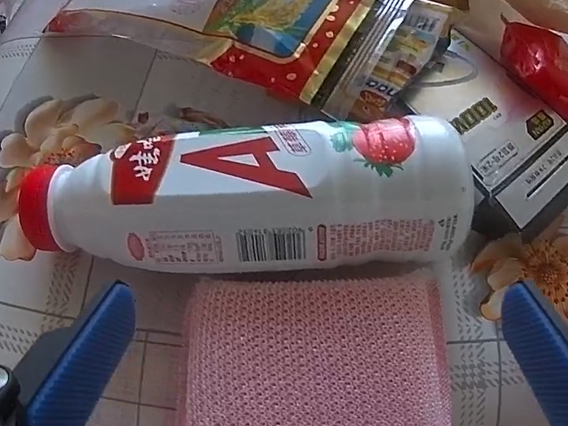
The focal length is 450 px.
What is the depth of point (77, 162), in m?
0.233
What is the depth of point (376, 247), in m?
0.178
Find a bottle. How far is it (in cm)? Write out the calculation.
Pixel: (314, 193)
Edge pixels: (242, 128), (249, 271)
Span in pixels = √((249 - 242)² + (271 - 128)²) = 143 px
Physical span ≈ 5.7 cm
Depth = focal length × physical span / span in pixels = 450 × 5.7 / 143 = 17.9 cm
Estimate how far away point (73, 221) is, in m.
0.170
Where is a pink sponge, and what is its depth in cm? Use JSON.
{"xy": [306, 379], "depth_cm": 15.5}
